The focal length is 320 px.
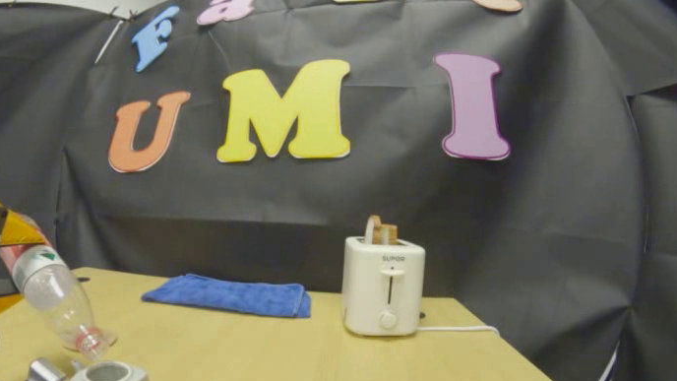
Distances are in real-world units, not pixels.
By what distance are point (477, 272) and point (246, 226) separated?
572mm

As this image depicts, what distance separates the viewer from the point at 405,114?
2.281 ft

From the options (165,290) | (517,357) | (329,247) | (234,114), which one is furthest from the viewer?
(234,114)

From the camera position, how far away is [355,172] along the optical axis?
0.716m

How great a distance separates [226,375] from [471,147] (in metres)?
0.652

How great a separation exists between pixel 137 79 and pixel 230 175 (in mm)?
674

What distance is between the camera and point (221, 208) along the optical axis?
77.3 cm

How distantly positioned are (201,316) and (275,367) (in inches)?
9.52

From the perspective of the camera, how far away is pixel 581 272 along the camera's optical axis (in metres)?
0.548

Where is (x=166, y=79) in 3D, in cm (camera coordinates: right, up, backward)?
(-56.6, 47.7, -91.0)

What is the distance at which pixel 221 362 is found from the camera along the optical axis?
324 mm

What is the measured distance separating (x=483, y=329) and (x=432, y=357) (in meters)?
0.172

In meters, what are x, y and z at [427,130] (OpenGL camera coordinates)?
(0.197, 0.159, -0.674)

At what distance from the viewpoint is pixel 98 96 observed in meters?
0.938

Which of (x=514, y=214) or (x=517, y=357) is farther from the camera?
(x=514, y=214)

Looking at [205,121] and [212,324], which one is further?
[205,121]

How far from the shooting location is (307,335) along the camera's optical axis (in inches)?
17.77

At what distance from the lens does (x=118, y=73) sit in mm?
958

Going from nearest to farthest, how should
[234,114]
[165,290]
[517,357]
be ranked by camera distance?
[517,357]
[165,290]
[234,114]

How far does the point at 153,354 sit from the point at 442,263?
2.028ft

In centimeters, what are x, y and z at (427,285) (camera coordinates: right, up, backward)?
(21.5, -24.7, -68.9)

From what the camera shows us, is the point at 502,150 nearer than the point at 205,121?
Yes

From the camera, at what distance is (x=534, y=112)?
2.004 feet
